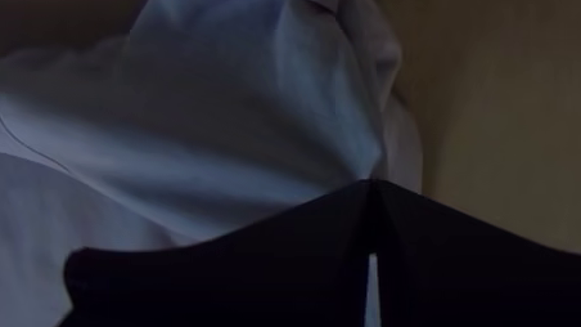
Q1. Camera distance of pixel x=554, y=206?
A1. 20.5 cm

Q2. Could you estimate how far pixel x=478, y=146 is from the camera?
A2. 21.2 cm

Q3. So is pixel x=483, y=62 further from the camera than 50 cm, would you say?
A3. no

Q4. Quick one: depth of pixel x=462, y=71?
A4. 21.3 cm

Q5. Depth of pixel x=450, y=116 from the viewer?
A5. 21.5 cm

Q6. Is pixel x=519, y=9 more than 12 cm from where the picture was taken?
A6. yes

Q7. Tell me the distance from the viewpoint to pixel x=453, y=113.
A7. 21.5 cm

